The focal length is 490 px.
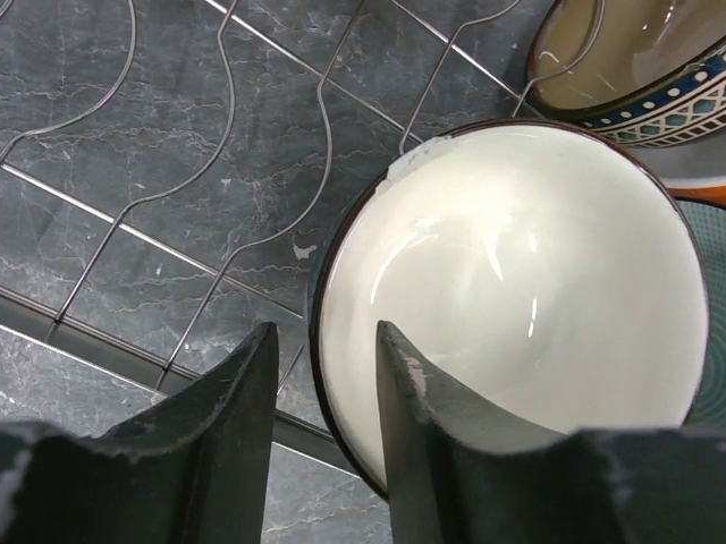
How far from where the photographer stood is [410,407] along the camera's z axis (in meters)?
0.086

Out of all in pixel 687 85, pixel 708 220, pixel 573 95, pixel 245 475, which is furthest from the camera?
pixel 573 95

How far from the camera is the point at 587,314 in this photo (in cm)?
15.4

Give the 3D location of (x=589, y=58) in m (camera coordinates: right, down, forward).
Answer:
(0.096, -0.091, 0.213)

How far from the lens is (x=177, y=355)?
208 millimetres

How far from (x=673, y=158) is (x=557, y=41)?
0.254ft

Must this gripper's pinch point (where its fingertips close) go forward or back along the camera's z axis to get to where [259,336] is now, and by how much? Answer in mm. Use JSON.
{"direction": "back", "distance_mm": 20}

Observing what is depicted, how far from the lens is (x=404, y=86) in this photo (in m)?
0.239

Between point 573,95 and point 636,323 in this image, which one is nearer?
point 636,323

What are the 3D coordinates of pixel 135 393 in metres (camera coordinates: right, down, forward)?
(-0.097, 0.052, 0.203)

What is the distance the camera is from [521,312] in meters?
0.160

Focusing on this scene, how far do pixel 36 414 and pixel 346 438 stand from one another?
0.469 ft

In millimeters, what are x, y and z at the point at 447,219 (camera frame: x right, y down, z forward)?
(25, -16, 148)

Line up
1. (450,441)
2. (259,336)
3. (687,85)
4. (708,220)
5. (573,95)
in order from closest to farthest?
(450,441) → (259,336) → (687,85) → (708,220) → (573,95)

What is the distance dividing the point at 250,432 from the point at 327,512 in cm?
16.5

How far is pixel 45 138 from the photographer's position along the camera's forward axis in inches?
7.37

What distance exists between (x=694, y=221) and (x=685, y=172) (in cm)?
1.7

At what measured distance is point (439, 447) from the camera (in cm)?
6.5

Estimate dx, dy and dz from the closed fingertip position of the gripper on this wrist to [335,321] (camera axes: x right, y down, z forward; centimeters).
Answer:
(0.4, -0.6, -1.8)

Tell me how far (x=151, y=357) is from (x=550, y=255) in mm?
162

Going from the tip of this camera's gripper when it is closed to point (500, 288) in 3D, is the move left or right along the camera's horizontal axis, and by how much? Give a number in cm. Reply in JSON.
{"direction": "right", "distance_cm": 5.5}

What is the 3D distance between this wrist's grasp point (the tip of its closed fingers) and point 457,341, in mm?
43

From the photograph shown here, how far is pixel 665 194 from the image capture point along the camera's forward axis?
0.134 m

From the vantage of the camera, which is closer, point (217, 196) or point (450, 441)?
point (450, 441)

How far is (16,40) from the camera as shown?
0.598 feet

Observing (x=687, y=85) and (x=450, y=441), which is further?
(x=687, y=85)

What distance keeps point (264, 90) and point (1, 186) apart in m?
0.114
